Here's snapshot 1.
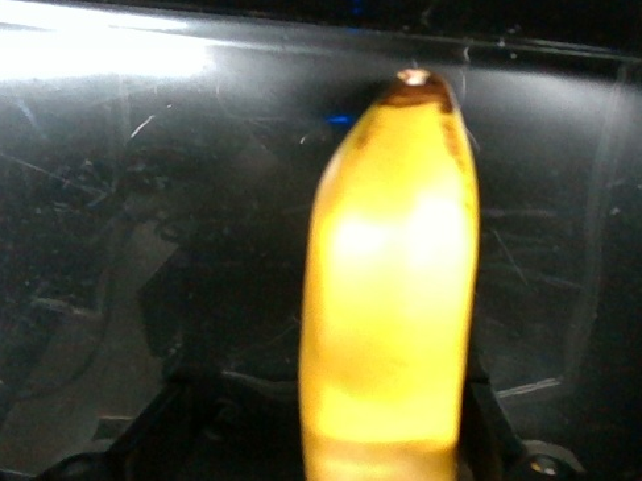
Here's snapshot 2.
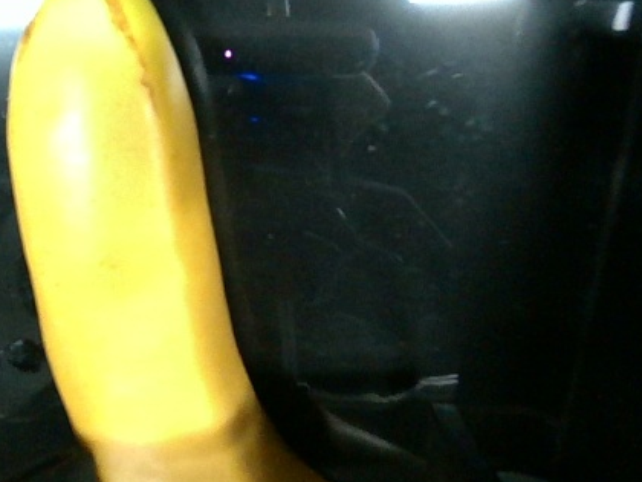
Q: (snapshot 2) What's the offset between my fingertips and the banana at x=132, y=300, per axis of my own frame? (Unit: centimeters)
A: I'd say 2.1 centimeters left, 5.0 centimeters up and 4.8 centimeters back.
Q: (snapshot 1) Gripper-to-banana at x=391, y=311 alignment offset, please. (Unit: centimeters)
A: Jog 1.7 centimeters right and 4.8 centimeters up.
